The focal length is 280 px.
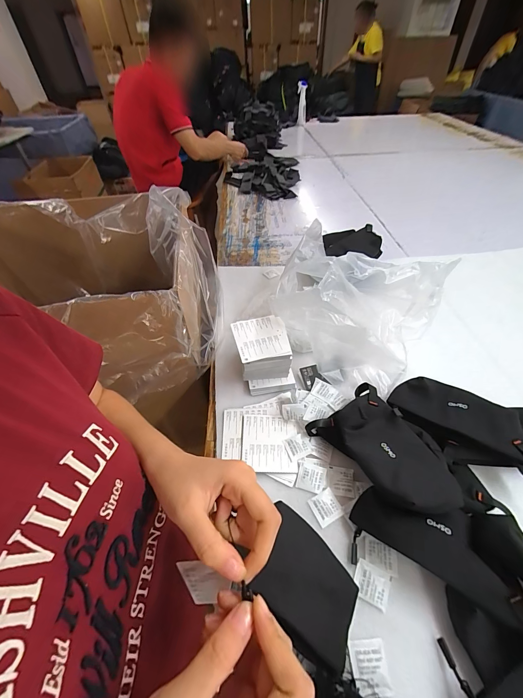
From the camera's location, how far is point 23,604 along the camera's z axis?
0.501 feet

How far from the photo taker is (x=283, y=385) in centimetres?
54.7

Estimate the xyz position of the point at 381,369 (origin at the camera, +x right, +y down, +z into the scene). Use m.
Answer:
(0.228, 0.039, 0.536)

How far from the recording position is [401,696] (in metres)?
0.296

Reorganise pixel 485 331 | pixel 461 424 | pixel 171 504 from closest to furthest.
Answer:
1. pixel 171 504
2. pixel 461 424
3. pixel 485 331

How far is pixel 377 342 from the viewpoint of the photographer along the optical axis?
51.0 centimetres

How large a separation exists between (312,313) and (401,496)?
29.9 centimetres

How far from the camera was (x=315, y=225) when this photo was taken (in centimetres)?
69.6

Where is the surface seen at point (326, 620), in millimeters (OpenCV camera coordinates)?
(69, 285, 295)

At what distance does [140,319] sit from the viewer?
0.490 metres

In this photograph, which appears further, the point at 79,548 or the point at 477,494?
the point at 477,494

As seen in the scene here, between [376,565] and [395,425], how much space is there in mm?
189

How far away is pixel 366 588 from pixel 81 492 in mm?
362

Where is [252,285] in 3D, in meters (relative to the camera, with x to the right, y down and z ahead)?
(-0.024, -0.179, 0.791)

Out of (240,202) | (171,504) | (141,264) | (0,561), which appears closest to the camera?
(0,561)

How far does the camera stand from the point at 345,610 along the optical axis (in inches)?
12.37

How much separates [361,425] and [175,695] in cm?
35.8

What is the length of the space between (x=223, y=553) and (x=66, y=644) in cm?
9.5

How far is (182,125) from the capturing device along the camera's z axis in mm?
1367

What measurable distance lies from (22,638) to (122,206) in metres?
0.831

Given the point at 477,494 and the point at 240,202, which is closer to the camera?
the point at 477,494

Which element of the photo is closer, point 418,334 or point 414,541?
point 414,541

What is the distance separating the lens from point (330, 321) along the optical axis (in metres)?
0.497
